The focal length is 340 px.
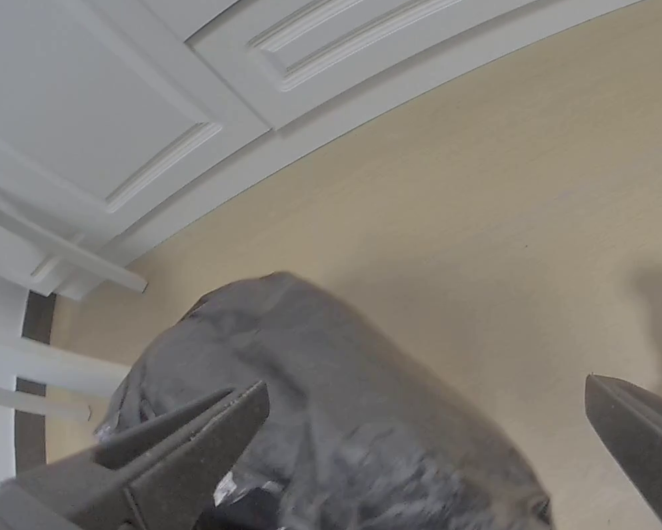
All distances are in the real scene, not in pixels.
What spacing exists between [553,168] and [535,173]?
0.023 m

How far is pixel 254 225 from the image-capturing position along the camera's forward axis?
1.889 ft

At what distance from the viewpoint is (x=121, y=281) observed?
2.165 feet

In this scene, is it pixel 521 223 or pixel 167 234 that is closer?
pixel 521 223

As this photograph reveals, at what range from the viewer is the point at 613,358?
0.811 ft

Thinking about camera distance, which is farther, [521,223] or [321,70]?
[321,70]

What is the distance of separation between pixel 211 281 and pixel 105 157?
0.257 meters

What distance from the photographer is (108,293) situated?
2.605 ft

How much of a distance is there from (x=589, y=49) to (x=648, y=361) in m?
0.430

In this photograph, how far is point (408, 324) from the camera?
0.378m

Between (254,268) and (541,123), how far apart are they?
45.8cm

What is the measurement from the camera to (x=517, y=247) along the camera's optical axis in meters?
0.333

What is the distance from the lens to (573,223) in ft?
0.996

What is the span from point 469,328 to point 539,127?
0.266 meters

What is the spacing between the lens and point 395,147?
1.544 ft

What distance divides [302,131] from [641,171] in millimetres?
470

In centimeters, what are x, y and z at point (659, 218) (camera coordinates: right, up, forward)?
(33.2, 3.7, 24.8)

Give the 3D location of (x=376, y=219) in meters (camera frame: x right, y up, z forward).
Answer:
(0.058, 0.058, 0.447)

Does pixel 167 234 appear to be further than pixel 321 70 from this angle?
Yes

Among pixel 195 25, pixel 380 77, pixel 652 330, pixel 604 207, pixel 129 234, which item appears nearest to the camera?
pixel 652 330

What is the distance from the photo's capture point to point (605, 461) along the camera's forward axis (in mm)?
226

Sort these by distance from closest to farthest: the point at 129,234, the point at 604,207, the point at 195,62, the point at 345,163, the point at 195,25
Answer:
the point at 604,207
the point at 195,25
the point at 195,62
the point at 345,163
the point at 129,234

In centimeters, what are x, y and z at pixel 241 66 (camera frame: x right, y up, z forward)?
(-12.5, 24.3, 39.8)
